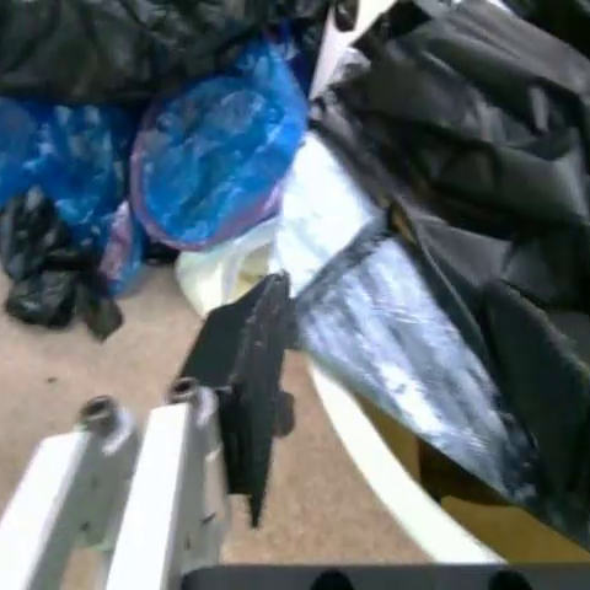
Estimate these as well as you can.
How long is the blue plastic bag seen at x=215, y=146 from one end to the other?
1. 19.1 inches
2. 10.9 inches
2
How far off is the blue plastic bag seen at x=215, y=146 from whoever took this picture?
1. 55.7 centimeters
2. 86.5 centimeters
1
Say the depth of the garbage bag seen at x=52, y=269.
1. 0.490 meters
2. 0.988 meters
1
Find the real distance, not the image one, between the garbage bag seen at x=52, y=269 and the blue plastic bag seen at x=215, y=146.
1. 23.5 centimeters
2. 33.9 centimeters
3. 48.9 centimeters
1
